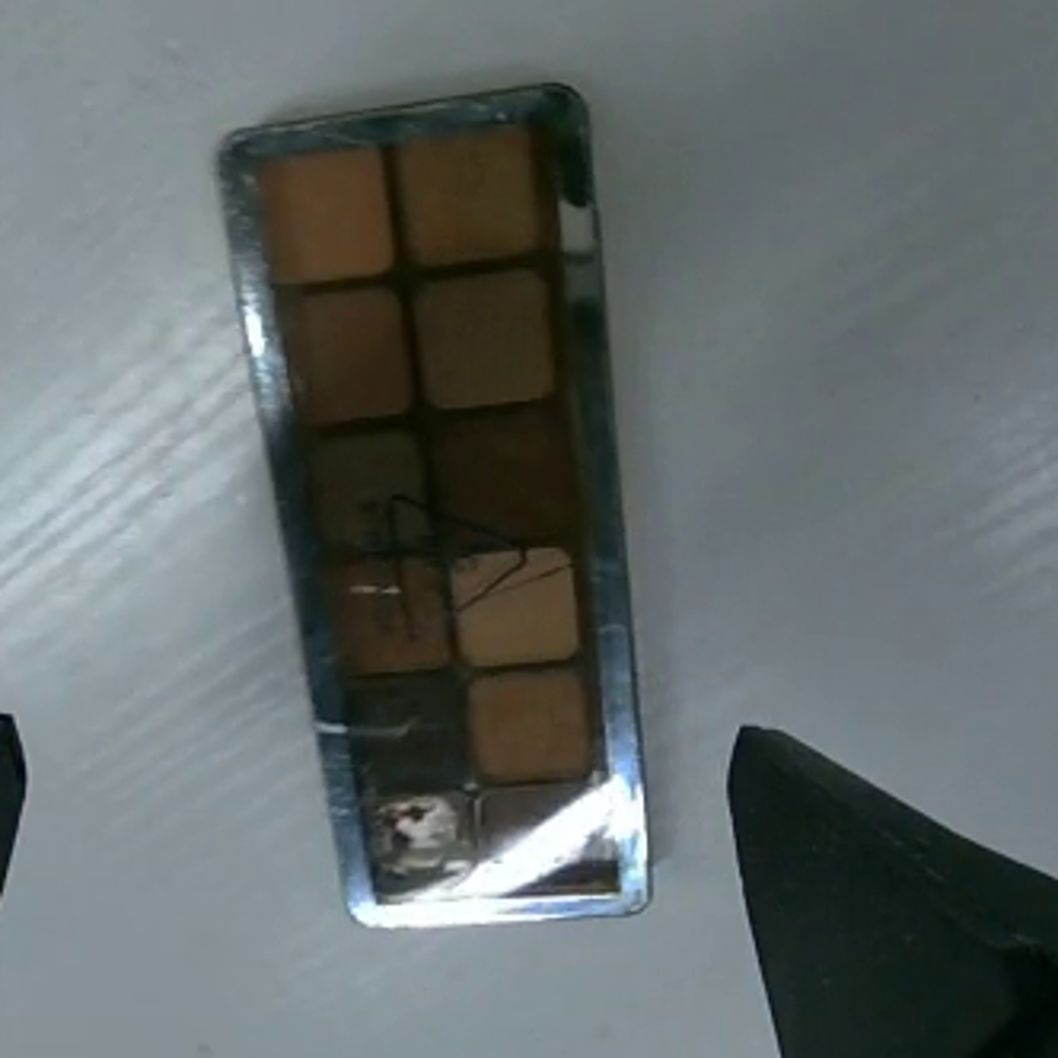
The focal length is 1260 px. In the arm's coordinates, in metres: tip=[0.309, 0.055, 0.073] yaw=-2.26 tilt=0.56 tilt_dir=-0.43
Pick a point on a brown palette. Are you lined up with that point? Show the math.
Brown palette: pixel (454, 498)
Spot straight below the gripper: (437, 612)
Offset right in the picture ~ 0.002 m
Offset up in the picture ~ 0.018 m
Picture right, in the arm's axes = (cos(yaw), sin(yaw)) = (cos(-2.26), sin(-2.26)) = (-0.636, -0.772)
Picture up, in the arm's axes = (-sin(yaw), cos(yaw)) = (0.772, -0.636)
Move = offset right * picture right + offset up * picture up = 0.002 * (-0.636, -0.772) + 0.018 * (0.772, -0.636) = (0.013, -0.013) m
Goal = tip + move = (0.309, 0.055) + (0.013, -0.013) = (0.322, 0.042) m
Distance to move = sqrt(0.013**2 + (-0.013)**2) = 0.018 m
Lined up (within 0.02 m)? 0.018 < 0.02, so yes
